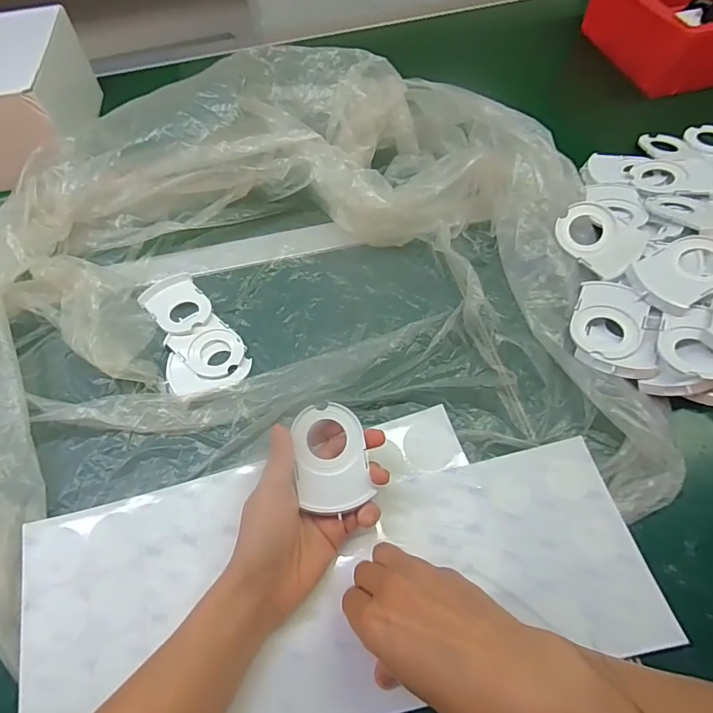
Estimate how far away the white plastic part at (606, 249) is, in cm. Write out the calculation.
Endpoints: (560, 218), (633, 263)
Real size ≈ 8.0 cm
Size in pixels = √((633 − 560)² + (263 − 218)²) = 86 px
Focal length ≈ 460 px
Distance from the camera = focal length × real size ÷ size in pixels = 460 × 8.0 ÷ 86 = 42.8 cm
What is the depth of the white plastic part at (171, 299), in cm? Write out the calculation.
Endpoints: (153, 284), (191, 330)
Real size ≈ 6.0 cm
Size in pixels = √((191 − 153)² + (330 − 284)²) = 60 px
Distance from the camera = focal length × real size ÷ size in pixels = 460 × 6.0 ÷ 60 = 46.0 cm
